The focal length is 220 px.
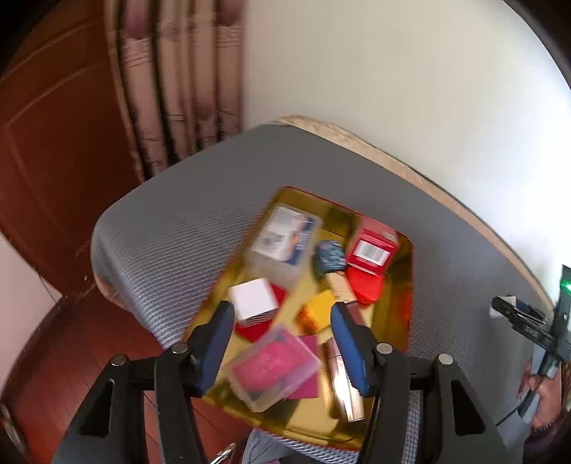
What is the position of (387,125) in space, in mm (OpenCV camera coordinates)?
(268, -305, 445)

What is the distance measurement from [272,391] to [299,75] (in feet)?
2.277

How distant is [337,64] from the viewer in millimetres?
404

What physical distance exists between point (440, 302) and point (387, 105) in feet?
1.500

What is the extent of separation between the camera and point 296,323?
0.690 ft

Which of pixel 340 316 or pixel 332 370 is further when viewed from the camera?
pixel 332 370

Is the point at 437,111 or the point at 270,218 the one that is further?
the point at 437,111

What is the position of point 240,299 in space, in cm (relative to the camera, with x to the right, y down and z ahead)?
(-3.3, 4.3, 17.0)

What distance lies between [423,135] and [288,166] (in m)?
0.355

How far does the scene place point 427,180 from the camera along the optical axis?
46.2 centimetres

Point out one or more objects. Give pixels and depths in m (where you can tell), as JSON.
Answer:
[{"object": "red barcode box", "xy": [373, 246], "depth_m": 0.213}, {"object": "yellow block", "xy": [315, 312], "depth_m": 0.187}, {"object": "gold tin", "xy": [307, 195], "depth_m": 0.252}, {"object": "clear plastic case", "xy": [274, 363]}, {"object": "labelled clear box", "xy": [286, 239]}, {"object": "white cube", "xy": [253, 301], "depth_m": 0.171}]

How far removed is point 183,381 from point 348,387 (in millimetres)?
145

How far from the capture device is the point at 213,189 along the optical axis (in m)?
0.317

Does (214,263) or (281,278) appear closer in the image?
(281,278)

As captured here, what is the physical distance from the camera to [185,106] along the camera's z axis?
0.536 meters

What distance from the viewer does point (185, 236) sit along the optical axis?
0.259 metres

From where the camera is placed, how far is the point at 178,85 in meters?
0.465

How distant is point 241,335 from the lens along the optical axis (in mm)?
187
